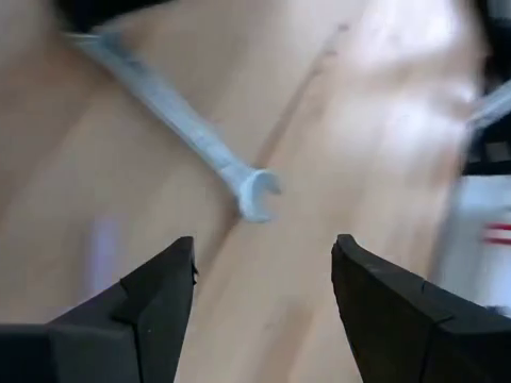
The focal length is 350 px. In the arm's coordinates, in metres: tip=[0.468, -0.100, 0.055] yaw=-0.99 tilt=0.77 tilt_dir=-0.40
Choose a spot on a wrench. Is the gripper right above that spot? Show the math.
Wrench: at (250, 181)
Spot straight below the gripper: (173, 241)
Offset right in the image ≈ 0.044 m
Offset up in the image ≈ 0.029 m
Image right, in the arm's axes = (cos(yaw), sin(yaw)) = (cos(-0.99), sin(-0.99)) = (0.549, -0.836)
Image up, in the arm's axes = (-sin(yaw), cos(yaw)) = (0.836, 0.549)
Move = offset right × image right + offset up × image up = 0.044 × (0.549, -0.836) + 0.029 × (0.836, 0.549) = (0.048, -0.021) m
New position = tip + move = (0.468, -0.100) + (0.048, -0.021) = (0.516, -0.121) m
Distance to move = √(0.048² + (-0.021)²) = 0.052 m
Lined up (within 0.02 m)? 0.052 ≥ 0.02, so no
